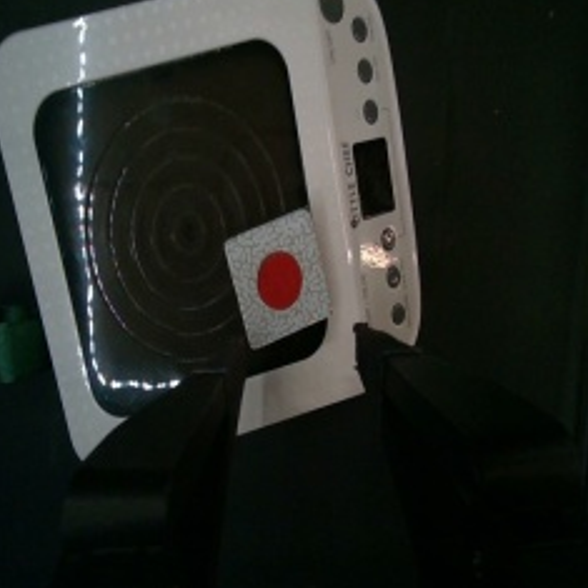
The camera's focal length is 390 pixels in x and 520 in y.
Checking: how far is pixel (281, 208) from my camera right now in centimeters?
18.8 cm.
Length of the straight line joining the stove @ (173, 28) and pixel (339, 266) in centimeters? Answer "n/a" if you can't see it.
11.1 cm.
